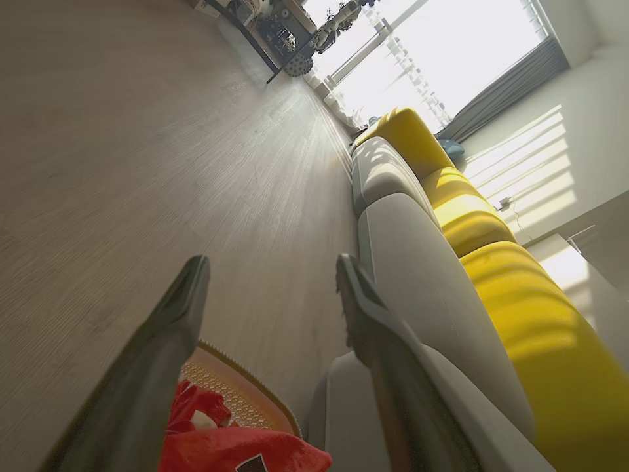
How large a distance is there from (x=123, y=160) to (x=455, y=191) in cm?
239.0

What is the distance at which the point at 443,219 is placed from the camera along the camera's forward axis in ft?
7.77

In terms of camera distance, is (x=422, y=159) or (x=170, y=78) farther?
(x=422, y=159)

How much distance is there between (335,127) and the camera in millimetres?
3342

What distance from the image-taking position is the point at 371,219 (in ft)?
5.80

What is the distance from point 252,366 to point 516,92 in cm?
415.4

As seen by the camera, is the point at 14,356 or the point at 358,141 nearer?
the point at 14,356

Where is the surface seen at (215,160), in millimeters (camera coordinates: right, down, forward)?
(-348, -268, 1095)

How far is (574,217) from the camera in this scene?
7.039 feet

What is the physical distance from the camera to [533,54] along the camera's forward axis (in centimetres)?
344.0

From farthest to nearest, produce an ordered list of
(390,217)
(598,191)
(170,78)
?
(598,191), (390,217), (170,78)

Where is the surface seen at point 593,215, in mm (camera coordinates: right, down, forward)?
(1747, -131, 2129)

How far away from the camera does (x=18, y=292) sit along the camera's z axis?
42.5 cm

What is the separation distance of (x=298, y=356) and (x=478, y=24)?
398.8 cm

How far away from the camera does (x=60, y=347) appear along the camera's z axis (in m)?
0.44

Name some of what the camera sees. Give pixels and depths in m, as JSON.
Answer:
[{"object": "clothing", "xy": [231, 445], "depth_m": 0.428}]

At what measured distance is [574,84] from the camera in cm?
323.3

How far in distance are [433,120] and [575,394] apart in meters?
3.30
